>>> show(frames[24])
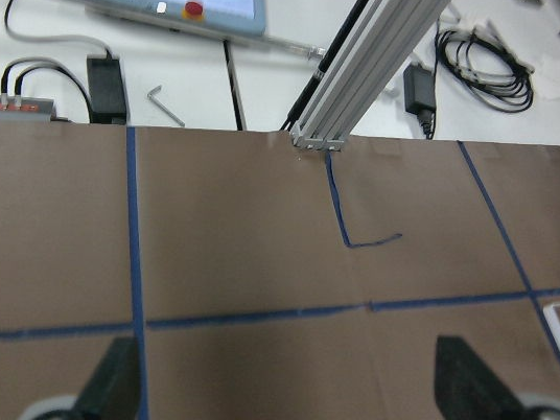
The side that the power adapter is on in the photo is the right.
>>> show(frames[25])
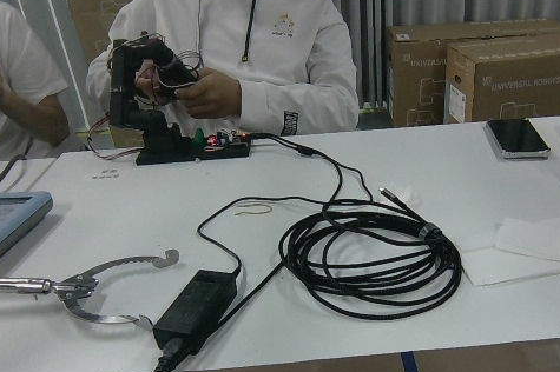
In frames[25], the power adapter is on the left.
